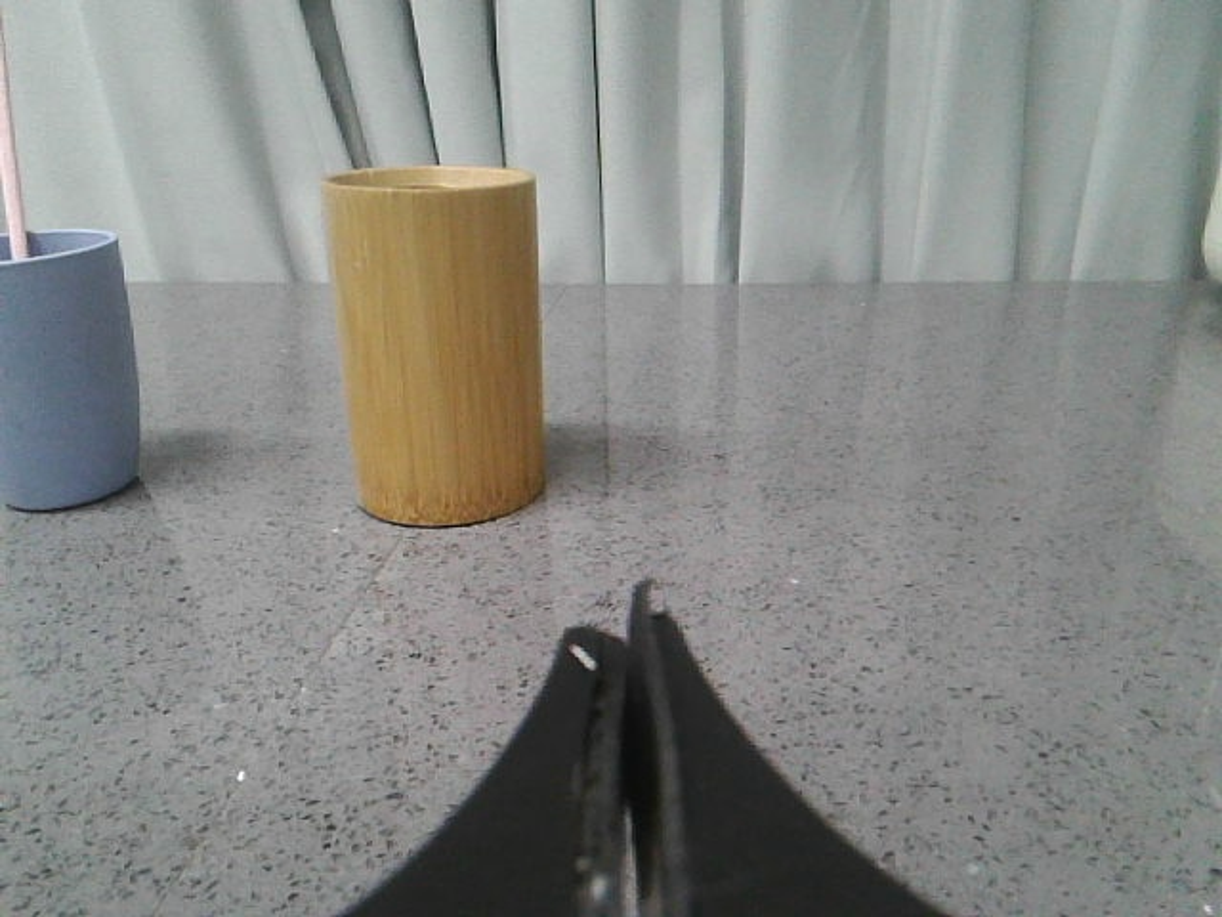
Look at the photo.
**Question:** Jaw opening for the yellow-brown bamboo holder @ 434,249, in cm? Roughly is fine. Reply in plain English.
**Answer:** Looks like 7 centimeters.

**Question:** The yellow-brown bamboo holder @ 434,249: how long, in cm? Roughly is fine. Reply in plain English.
**Answer:** I'd say 15 centimeters.

**Question:** What depth would a depth sensor at the camera report for the yellow-brown bamboo holder @ 434,249, in cm? Roughly is fine. Reply in plain English.
**Answer:** Depth: 33 centimeters.

